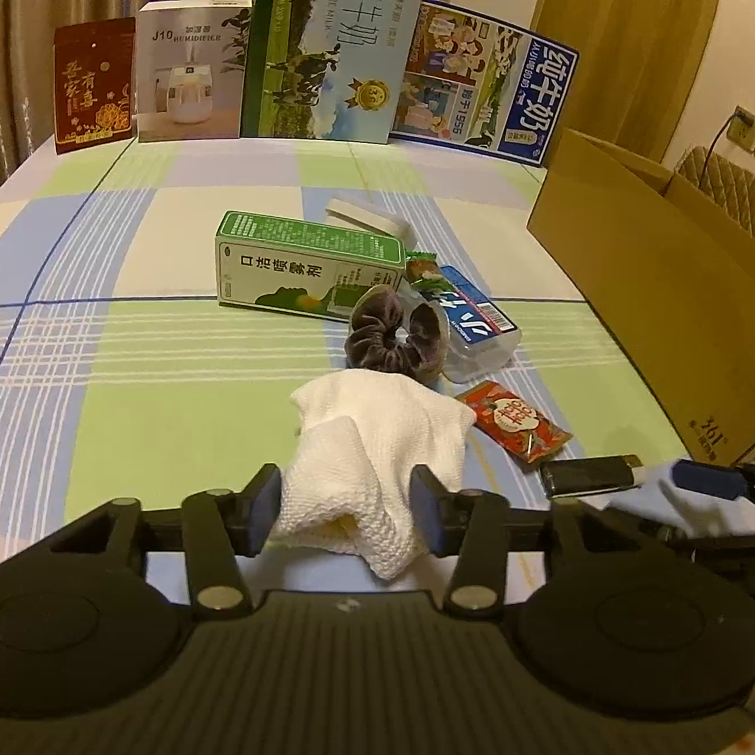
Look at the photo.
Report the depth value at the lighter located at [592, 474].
0.219 meters
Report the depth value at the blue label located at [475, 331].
0.256 meters
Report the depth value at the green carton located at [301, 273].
0.259 meters
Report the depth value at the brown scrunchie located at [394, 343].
0.240 meters
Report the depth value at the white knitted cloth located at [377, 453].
0.163 meters
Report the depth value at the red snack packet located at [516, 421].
0.228 meters
